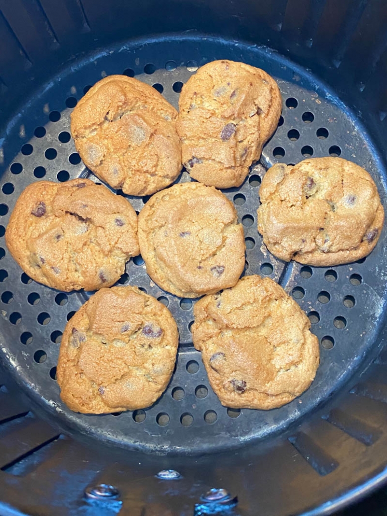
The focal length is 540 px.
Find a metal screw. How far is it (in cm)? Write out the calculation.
Position in the image: (102, 492)
Edges: (84, 492), (119, 491)
Span in the image = sqrt((119 - 84)**2 + (492 - 491)**2) = 35 px
Actual span ~ 1.5 cm
Depth = focal length * actual span / span in the image = 540 * 1.5 / 35 = 23.1 cm
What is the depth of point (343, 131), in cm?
29.2
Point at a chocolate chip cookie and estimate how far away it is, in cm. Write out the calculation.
Position in the image: (72, 235)
Edges: (8, 225), (137, 244)
Span in the image = sqrt((137 - 8)**2 + (244 - 225)**2) = 130 px
Actual span ~ 6.5 cm
Depth = focal length * actual span / span in the image = 540 * 6.5 / 130 = 27.0 cm
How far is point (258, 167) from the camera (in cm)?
29.0
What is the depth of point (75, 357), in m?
0.266
